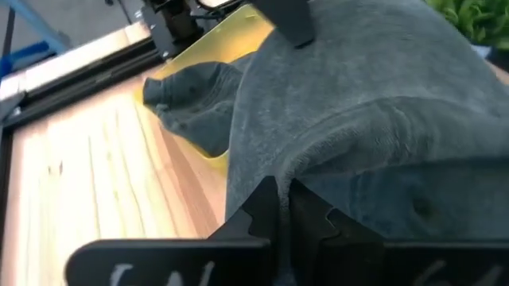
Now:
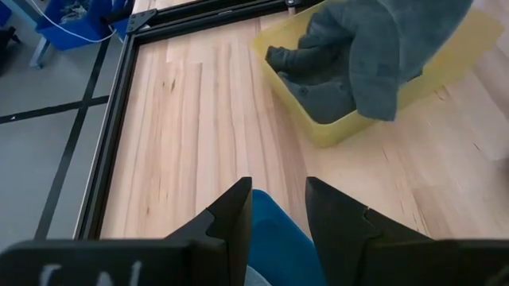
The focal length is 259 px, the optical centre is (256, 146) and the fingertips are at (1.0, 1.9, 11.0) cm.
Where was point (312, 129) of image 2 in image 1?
[211, 164]
